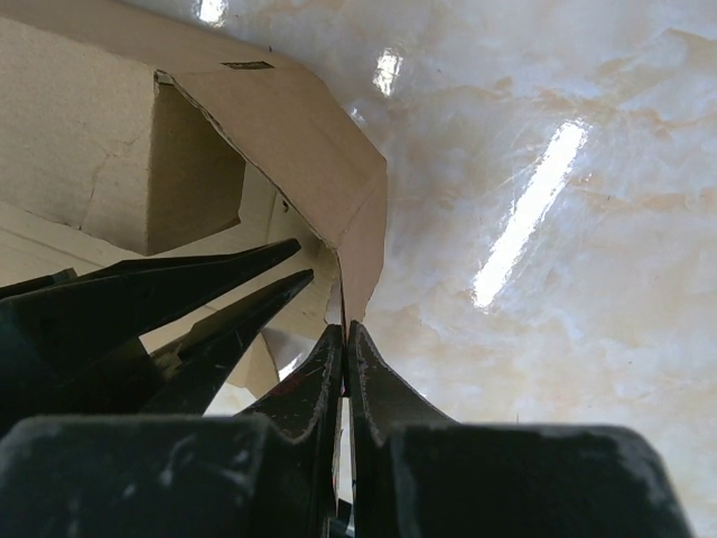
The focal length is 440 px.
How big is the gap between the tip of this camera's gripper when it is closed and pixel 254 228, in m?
0.091

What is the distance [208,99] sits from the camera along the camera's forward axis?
4.12 inches

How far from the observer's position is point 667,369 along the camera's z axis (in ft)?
0.677

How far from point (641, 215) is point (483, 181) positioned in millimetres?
67

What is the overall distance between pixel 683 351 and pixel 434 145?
5.90 inches

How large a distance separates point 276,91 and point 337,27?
6.2 cm

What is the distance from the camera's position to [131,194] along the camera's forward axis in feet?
0.390

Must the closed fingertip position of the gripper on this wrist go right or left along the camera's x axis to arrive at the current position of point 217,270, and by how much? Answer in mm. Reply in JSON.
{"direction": "left", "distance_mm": 47}

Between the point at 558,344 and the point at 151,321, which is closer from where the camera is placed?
the point at 151,321

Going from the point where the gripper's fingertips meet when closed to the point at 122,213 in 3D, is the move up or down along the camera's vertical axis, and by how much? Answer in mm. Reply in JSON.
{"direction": "up", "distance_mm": 37}

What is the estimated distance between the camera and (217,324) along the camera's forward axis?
0.531 feet

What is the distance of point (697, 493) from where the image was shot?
0.231 meters

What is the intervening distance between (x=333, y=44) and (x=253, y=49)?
3.3cm

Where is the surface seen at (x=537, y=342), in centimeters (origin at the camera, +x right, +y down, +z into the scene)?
(8.8, 3.4, 21.6)

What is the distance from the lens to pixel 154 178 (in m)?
0.118

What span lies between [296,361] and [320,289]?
0.061m

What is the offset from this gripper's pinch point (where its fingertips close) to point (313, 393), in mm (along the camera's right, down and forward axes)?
(-5, 4, -61)

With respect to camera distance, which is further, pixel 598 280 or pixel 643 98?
pixel 598 280

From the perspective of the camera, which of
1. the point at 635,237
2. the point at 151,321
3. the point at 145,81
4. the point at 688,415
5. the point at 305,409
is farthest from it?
the point at 688,415

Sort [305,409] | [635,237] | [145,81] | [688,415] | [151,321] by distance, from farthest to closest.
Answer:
1. [688,415]
2. [635,237]
3. [151,321]
4. [145,81]
5. [305,409]

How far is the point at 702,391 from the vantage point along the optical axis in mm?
207

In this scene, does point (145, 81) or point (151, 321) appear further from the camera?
point (151, 321)

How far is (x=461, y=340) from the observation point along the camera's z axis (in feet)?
0.738

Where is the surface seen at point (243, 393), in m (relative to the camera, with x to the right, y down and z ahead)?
(-0.072, 0.076, 0.275)

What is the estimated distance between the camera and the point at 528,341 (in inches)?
8.54

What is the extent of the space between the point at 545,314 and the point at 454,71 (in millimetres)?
118

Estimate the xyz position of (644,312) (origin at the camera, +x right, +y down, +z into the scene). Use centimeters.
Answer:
(13.0, 1.8, 19.8)
